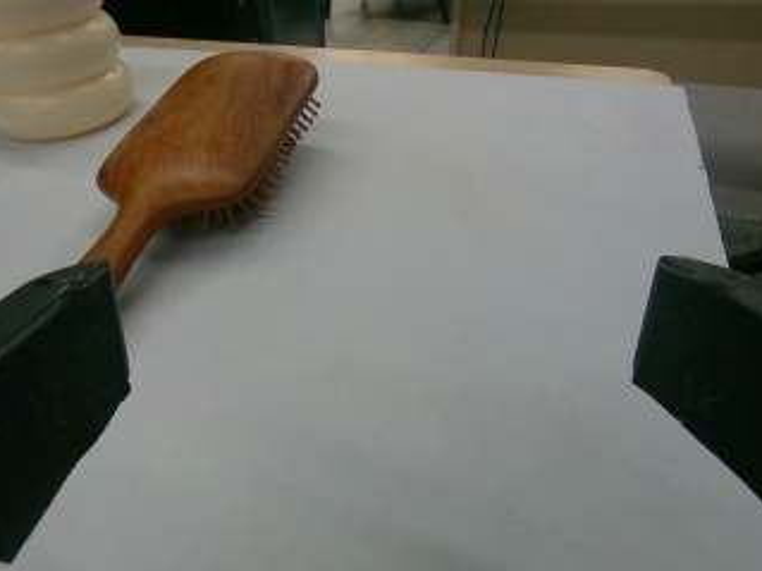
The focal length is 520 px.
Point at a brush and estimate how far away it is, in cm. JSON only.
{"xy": [194, 166], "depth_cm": 22.8}
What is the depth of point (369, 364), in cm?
18.3
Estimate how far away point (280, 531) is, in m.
0.14
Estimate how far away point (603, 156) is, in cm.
28.5
